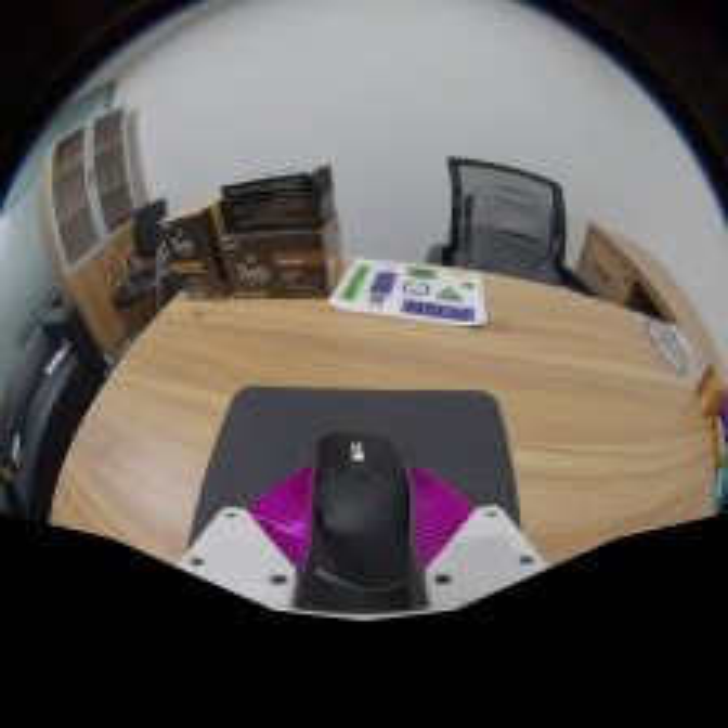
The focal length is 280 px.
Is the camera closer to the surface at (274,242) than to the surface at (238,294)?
yes
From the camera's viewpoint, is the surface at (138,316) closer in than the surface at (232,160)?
no
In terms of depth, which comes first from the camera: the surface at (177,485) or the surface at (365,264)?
the surface at (177,485)
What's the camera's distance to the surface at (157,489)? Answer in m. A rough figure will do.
approx. 0.19 m
